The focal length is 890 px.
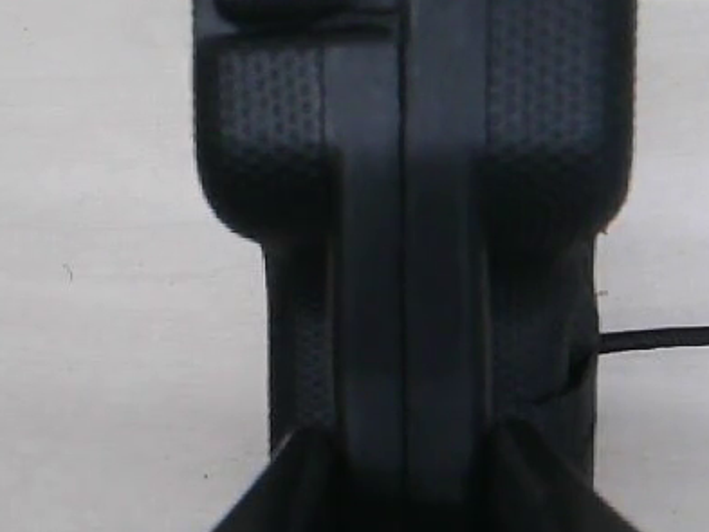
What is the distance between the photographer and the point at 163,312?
33.4 centimetres

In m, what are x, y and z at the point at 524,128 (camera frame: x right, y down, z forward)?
(0.020, -0.016, 0.105)

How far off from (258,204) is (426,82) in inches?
1.00

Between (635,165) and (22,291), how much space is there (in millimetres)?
231

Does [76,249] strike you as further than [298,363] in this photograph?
Yes

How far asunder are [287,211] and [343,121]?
0.014m

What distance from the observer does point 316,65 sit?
0.353ft

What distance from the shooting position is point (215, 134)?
11.0 centimetres

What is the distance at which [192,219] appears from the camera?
33.2 cm

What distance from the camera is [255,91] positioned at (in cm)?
10.9

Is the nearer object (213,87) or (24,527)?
(213,87)

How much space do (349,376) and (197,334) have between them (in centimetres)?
23.3

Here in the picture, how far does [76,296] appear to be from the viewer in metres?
0.339

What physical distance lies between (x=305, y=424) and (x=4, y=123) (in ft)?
0.863

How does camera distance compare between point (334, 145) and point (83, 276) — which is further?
point (83, 276)

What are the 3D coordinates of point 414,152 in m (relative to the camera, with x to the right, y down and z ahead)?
(0.007, -0.014, 0.106)

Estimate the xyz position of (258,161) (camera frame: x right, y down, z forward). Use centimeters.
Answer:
(-1.2, -1.3, 10.9)

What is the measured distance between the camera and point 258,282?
1.078 feet

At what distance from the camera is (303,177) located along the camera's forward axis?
0.109 meters

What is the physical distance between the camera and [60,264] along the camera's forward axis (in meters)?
0.340

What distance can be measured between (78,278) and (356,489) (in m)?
0.256
